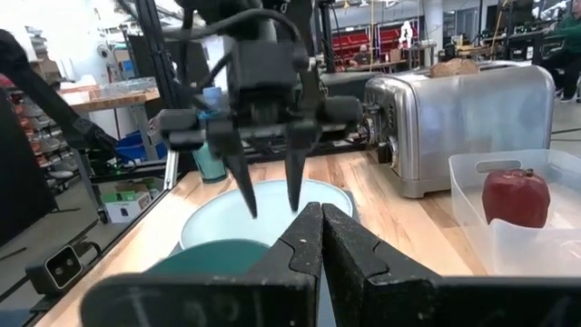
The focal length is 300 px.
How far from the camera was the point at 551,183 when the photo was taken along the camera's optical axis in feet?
1.309

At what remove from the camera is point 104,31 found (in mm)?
4199

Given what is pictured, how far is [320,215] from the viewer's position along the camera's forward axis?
0.303ft

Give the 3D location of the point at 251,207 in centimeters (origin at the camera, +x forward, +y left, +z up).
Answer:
(29.3, 4.4, -4.0)

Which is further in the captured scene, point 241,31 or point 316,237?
point 241,31

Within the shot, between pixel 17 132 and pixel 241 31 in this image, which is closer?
pixel 241 31

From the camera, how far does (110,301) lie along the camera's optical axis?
3.4 cm

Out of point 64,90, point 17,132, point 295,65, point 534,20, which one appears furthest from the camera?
point 534,20

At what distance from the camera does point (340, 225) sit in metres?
0.084

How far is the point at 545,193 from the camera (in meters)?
0.318

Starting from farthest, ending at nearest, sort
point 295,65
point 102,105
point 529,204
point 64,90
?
point 64,90 > point 102,105 > point 529,204 > point 295,65

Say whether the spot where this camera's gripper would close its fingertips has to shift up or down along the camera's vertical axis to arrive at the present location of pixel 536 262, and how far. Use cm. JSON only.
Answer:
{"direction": "down", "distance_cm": 6.6}

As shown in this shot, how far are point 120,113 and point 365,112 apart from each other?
3.419 m

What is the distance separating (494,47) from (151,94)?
4.879 meters

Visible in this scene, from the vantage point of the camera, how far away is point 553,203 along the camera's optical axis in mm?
400

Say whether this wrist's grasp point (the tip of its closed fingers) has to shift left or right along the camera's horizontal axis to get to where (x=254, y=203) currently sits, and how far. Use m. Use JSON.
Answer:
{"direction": "left", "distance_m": 0.051}

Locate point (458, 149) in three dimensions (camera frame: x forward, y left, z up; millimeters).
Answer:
(456, -254, 27)

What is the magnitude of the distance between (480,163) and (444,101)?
104 millimetres

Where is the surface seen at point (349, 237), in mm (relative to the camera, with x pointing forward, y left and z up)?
(77, -14, -18)

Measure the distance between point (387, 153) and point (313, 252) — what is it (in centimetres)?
47.6

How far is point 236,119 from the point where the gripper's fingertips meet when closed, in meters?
0.175

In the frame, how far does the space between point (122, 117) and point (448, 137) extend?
3649 millimetres

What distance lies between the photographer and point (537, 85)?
0.434 meters

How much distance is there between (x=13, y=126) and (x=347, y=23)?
436.7 centimetres

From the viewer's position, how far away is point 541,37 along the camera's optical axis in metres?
4.243

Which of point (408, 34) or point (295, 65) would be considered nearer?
point (295, 65)

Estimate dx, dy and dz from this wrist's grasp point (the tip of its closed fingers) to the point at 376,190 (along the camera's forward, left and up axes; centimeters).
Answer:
(43.5, -13.9, -2.5)
